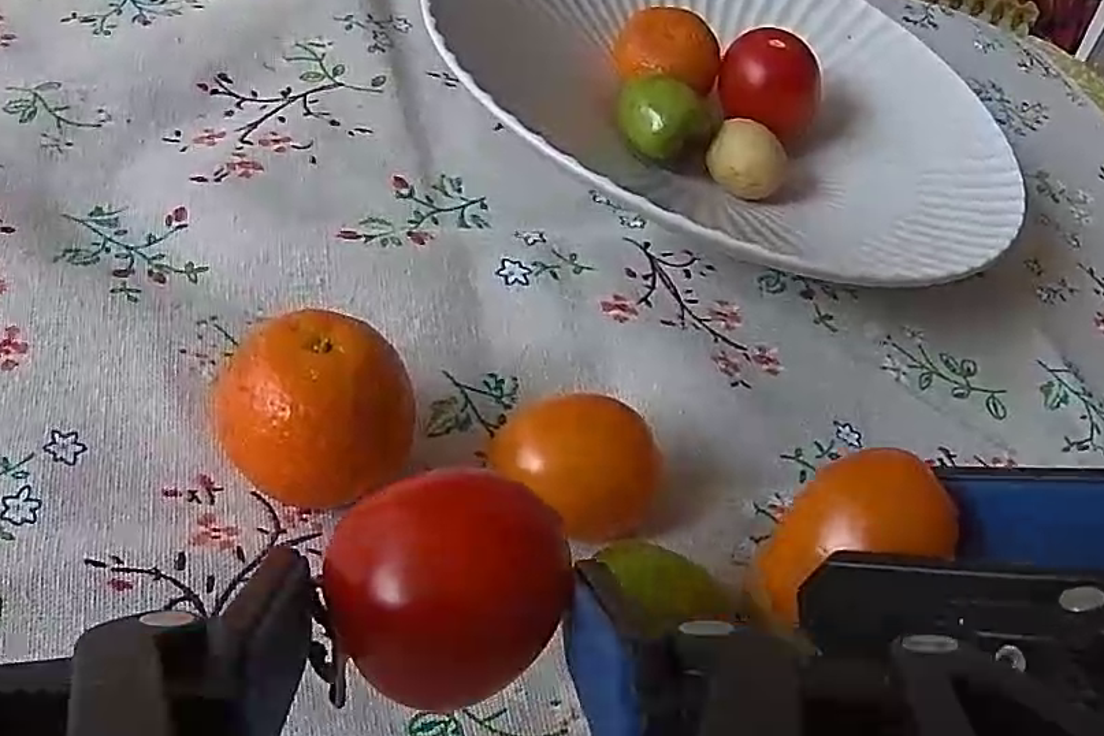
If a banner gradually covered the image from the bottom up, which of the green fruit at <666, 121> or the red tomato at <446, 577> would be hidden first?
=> The red tomato
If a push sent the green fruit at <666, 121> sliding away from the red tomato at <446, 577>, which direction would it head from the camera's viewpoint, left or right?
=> Right
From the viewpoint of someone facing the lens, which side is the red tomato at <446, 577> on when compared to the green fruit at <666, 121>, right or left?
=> Right
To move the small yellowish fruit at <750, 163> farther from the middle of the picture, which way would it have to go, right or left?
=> Right
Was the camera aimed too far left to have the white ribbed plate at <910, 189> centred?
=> Yes
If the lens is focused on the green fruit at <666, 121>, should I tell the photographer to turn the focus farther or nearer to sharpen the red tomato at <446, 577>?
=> Nearer
